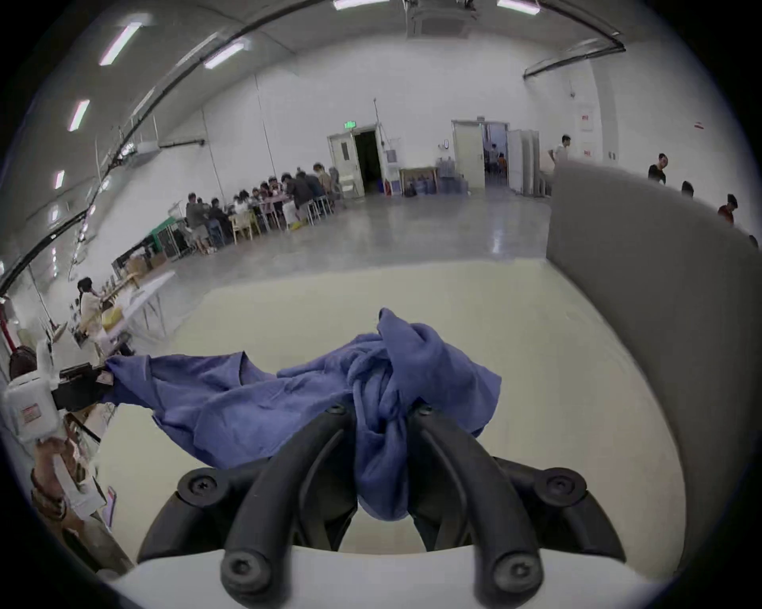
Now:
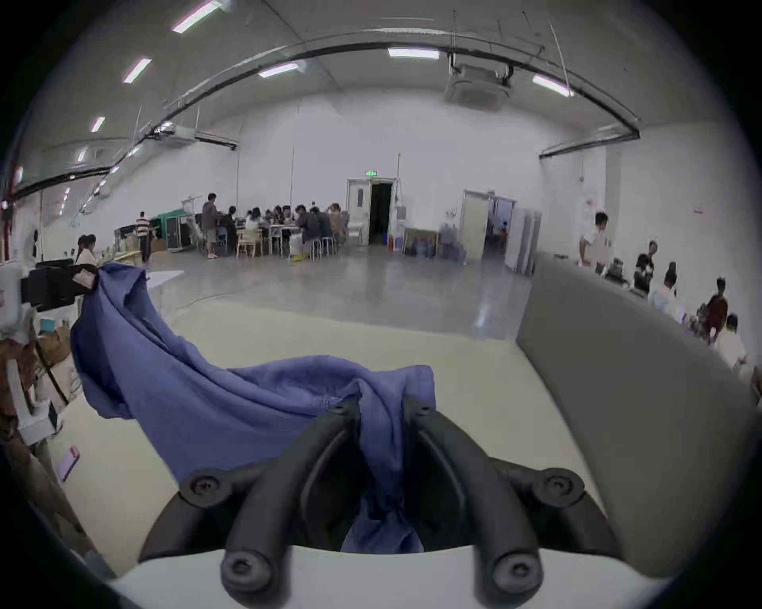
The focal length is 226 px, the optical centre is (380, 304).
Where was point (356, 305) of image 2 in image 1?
[366, 256]
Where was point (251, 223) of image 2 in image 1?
[241, 206]
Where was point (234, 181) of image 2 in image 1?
[213, 174]
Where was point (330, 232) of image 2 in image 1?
[322, 192]
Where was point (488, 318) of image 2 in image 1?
[503, 244]
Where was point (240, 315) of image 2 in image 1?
[241, 294]
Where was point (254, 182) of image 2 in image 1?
[233, 168]
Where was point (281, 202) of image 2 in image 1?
[266, 177]
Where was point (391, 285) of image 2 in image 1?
[397, 228]
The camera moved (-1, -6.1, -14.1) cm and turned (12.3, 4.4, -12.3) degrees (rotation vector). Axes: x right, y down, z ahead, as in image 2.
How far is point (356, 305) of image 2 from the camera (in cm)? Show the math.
Same point in image 1: (366, 256)
Lens distortion: small
Without the rotation = (366, 256) rotated by (-12.3, -4.4, 12.3) degrees = (354, 301)
Disparity in y = 301 − 305 = -4 px, too small to triangulate
Estimated depth ≈ 284.4 cm
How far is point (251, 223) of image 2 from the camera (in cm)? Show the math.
Same point in image 1: (241, 206)
Lens distortion: too large to triangulate
Estimated depth ≈ 447.0 cm
